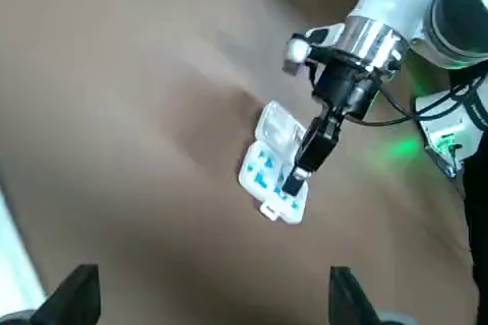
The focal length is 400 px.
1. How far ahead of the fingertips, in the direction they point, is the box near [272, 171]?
The box near [272, 171] lies ahead of the gripper tips, along the gripper axis, by 37.1 cm.
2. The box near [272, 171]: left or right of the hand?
To bring the tool in line with the box near [272, 171], nudge it right.
